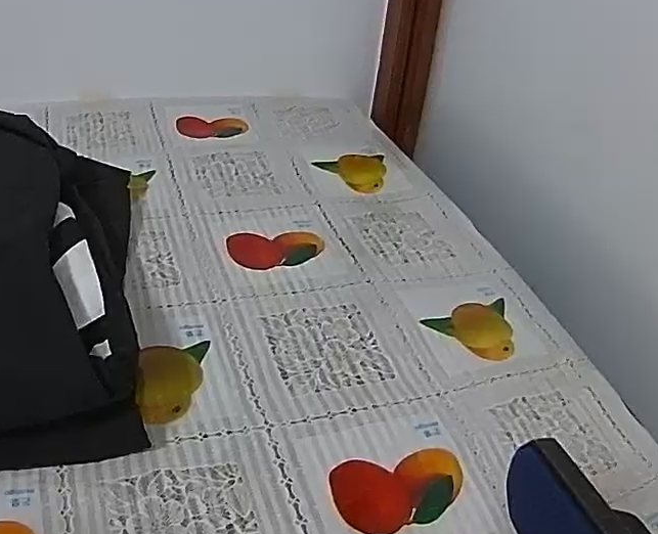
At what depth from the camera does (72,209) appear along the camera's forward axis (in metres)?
0.438

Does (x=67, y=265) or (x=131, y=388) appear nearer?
(x=131, y=388)

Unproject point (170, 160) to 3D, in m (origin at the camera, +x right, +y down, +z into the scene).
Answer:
(-0.161, -0.110, 0.628)

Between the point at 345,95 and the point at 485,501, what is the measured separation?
0.625m

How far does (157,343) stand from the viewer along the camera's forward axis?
42.1 cm

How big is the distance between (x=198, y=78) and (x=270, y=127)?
0.126 m

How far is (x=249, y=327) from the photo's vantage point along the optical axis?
451 mm

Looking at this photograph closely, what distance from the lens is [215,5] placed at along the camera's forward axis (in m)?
0.715

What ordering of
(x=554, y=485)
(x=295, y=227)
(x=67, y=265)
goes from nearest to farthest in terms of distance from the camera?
(x=554, y=485)
(x=67, y=265)
(x=295, y=227)

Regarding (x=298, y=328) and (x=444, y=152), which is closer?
(x=298, y=328)

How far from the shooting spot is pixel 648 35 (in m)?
0.466

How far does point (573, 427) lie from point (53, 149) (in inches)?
18.05

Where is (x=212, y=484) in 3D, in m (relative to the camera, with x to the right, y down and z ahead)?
(-0.063, 0.123, 0.339)

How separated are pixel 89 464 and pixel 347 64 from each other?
0.652m

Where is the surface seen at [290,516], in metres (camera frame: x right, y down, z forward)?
(-0.019, 0.138, 0.333)

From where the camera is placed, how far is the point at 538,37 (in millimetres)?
597

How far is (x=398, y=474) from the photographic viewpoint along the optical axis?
369 millimetres

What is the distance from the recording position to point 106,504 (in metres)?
0.312

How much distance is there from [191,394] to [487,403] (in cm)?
20.3

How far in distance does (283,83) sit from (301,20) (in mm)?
88

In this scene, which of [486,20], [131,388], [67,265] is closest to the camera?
[131,388]

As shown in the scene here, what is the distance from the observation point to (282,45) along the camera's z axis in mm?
778

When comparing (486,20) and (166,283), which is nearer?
(166,283)
